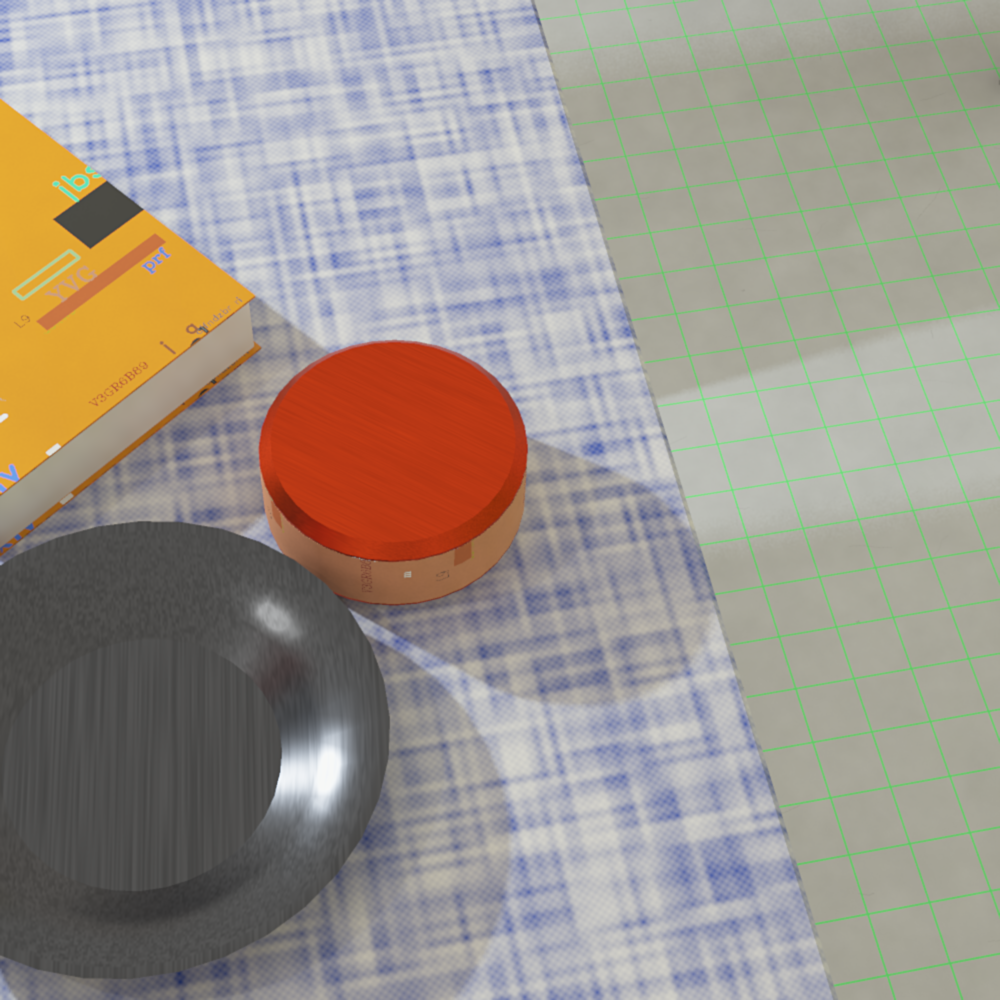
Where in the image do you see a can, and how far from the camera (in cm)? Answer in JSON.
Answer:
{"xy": [394, 471], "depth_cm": 64.0}

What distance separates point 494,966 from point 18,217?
30.3 centimetres

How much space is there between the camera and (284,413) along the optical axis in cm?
65.1

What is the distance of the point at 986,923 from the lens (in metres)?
1.536

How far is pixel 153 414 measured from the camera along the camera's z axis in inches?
26.93

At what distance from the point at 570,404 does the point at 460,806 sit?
0.154m

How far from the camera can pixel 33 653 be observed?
0.632 meters

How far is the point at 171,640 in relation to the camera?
0.640m

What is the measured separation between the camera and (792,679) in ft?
5.402

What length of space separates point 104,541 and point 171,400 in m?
0.067

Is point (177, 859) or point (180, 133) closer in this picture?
point (177, 859)

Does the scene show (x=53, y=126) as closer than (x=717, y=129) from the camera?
Yes

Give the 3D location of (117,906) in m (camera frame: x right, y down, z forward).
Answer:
(-0.109, 0.116, 0.588)

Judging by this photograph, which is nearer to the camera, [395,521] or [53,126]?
[395,521]

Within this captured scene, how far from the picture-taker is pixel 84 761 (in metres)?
0.616

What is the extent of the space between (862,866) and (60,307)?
3.388 feet

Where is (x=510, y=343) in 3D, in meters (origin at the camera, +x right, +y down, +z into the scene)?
(0.004, -0.054, 0.713)

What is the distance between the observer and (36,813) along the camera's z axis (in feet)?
1.991
